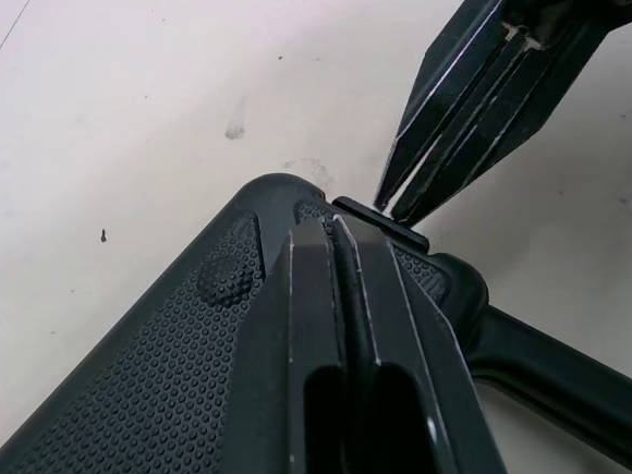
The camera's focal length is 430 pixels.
Which is more close to camera, the latch at (380, 215) or the point at (284, 61)? The latch at (380, 215)
Camera distance of the point at (74, 446)? A rough figure will do. 9 centimetres
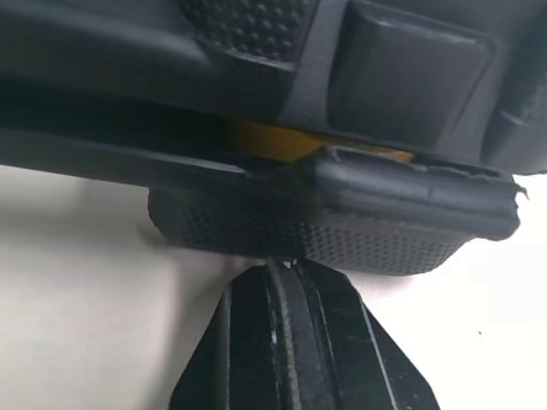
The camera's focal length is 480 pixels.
Which is more close to camera, the latch at (401, 218) or the point at (101, 261)? The latch at (401, 218)
Camera distance of the point at (213, 271)? A rough figure will do. 10 centimetres
